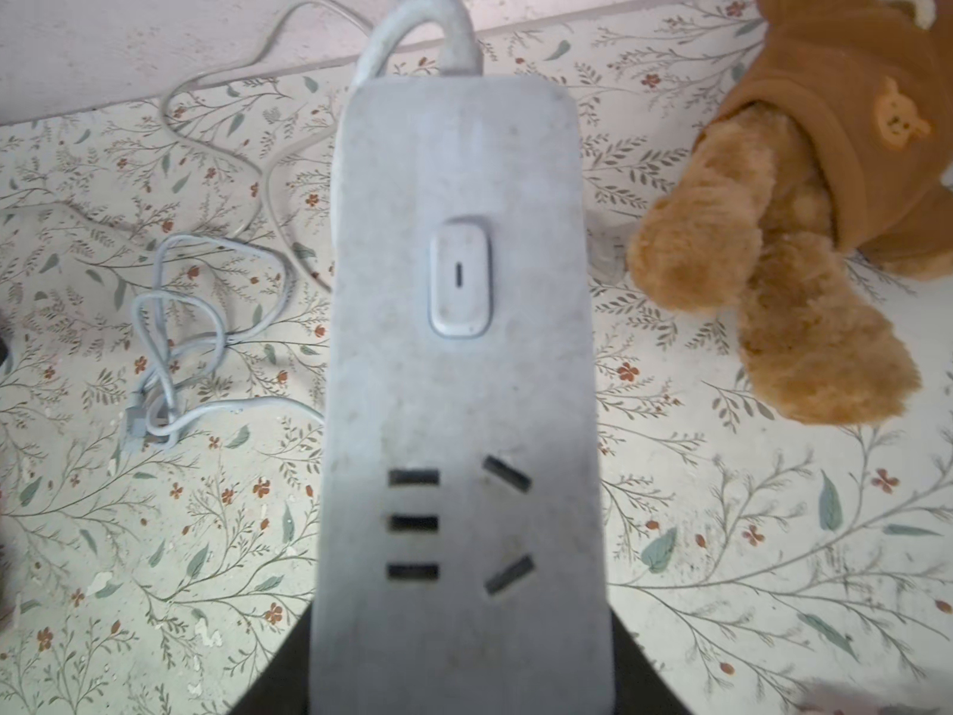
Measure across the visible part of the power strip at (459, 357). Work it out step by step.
True size ~ 4.4 cm
Opposite edges: (330, 357), (593, 357)
Size in the image = 593 - 330 = 263 px
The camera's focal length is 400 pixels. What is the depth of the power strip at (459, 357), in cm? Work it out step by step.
Depth = focal length * true size / size in the image = 400 * 4.4 / 263 = 6.7 cm
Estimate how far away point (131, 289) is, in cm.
45.2
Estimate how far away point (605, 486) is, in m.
0.296
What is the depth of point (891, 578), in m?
0.248
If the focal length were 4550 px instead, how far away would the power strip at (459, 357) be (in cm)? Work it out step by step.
Depth = focal length * true size / size in the image = 4550 * 4.4 / 263 = 76.1 cm
